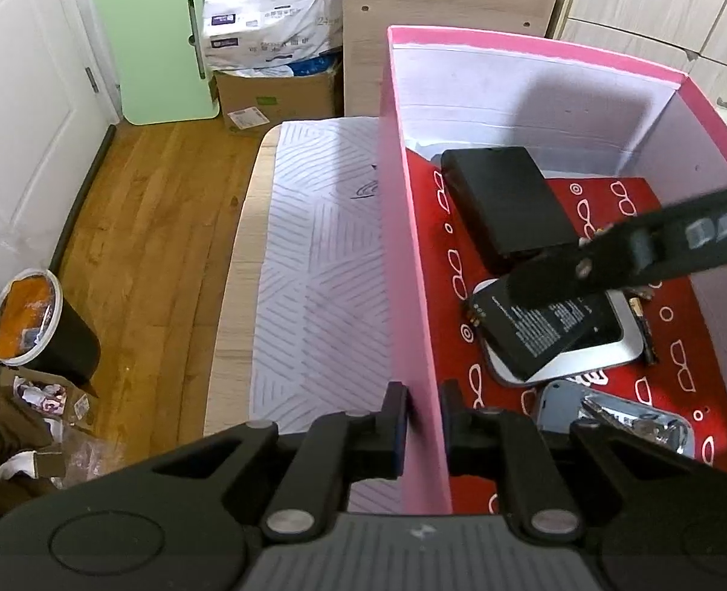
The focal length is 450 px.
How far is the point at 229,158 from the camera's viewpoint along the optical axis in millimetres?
1233

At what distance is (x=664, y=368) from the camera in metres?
0.209

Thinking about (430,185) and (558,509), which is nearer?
(558,509)

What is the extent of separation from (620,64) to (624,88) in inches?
0.72

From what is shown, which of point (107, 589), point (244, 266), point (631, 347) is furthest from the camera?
point (244, 266)

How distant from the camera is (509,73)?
0.235m

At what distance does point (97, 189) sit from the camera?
3.948 feet

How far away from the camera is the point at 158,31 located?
3.472 feet

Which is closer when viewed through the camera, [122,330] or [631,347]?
[631,347]

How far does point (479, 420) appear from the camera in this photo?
96 mm

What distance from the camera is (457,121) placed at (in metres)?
0.264

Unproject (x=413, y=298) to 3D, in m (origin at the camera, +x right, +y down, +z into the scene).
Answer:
(0.015, 0.001, 0.135)

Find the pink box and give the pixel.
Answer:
[411,287]

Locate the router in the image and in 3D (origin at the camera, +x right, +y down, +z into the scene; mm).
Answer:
(629, 347), at (136, 28, 208)

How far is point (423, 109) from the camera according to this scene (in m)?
0.258

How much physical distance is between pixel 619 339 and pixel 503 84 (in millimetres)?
160

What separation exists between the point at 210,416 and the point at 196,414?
0.747m

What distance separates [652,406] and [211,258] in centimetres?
103.4

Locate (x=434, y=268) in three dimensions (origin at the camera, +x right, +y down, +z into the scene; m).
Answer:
(0.036, -0.014, 0.233)
